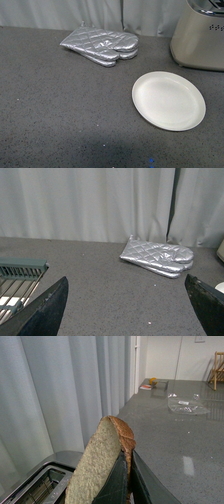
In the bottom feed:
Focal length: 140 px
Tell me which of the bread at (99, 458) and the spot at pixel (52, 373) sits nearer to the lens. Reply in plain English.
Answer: When the bread at (99, 458) and the spot at pixel (52, 373) are compared by distance to the camera, the closer is the bread at (99, 458).
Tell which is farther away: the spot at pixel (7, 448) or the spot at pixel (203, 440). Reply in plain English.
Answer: When the spot at pixel (7, 448) and the spot at pixel (203, 440) are compared by camera distance, the farther is the spot at pixel (203, 440).
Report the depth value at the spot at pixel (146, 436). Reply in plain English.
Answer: The spot at pixel (146, 436) appears at a camera distance of 599 mm.
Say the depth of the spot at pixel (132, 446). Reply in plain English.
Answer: The estimated depth of the spot at pixel (132, 446) from the camera is 95 mm.
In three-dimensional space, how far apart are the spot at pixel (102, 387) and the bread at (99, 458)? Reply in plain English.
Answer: The distance of the spot at pixel (102, 387) from the bread at (99, 458) is about 536 mm.
